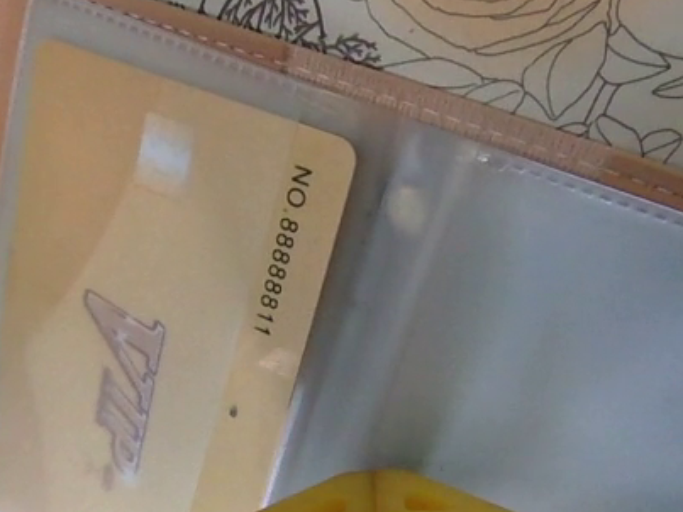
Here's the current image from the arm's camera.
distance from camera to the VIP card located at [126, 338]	11.2cm
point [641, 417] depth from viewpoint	8.3cm
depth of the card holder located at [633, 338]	8.2cm
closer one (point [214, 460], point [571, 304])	point [571, 304]
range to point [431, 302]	9.1cm
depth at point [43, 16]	10.8cm
